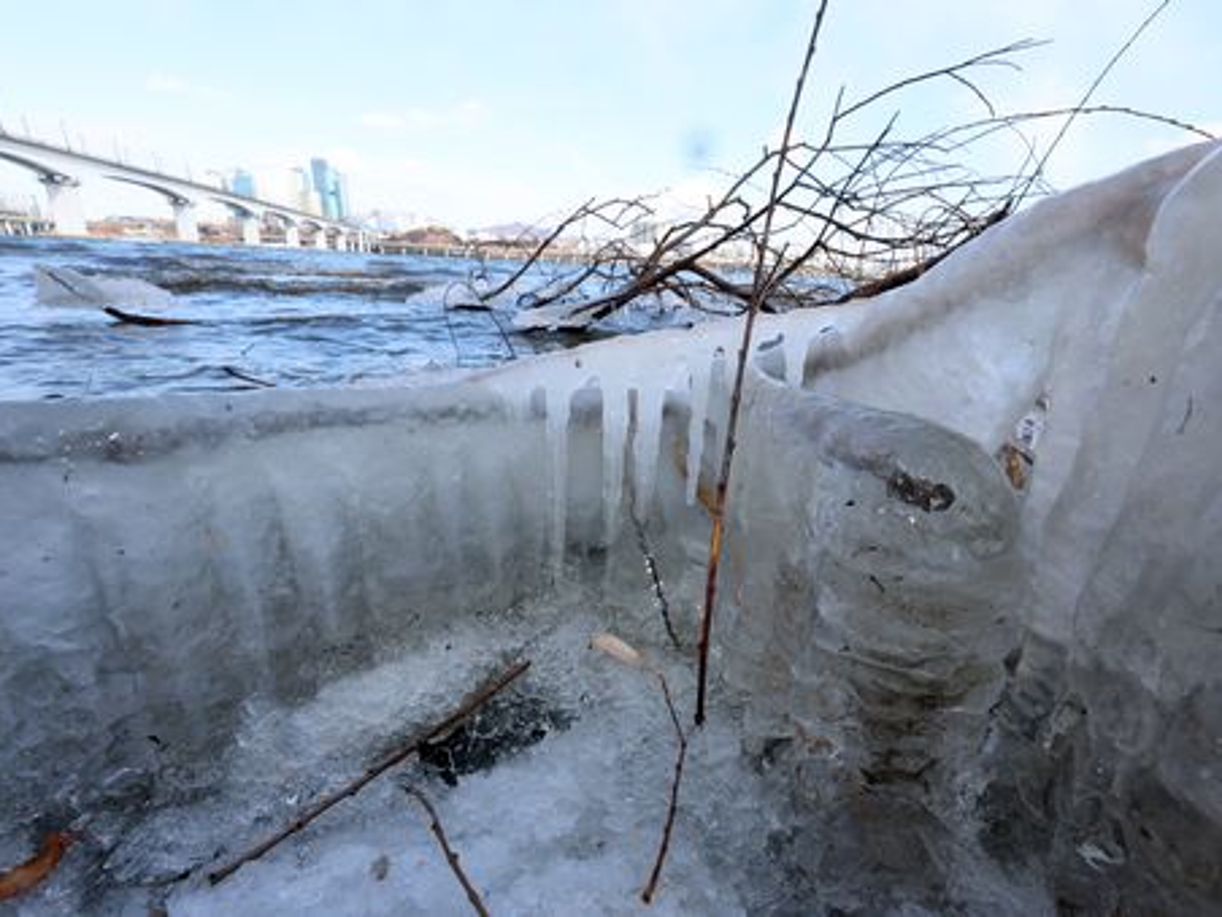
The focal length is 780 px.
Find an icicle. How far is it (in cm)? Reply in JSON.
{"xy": [558, 472], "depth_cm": 55.9}
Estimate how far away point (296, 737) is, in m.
0.465
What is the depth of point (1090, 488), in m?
0.366
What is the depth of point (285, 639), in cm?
47.6
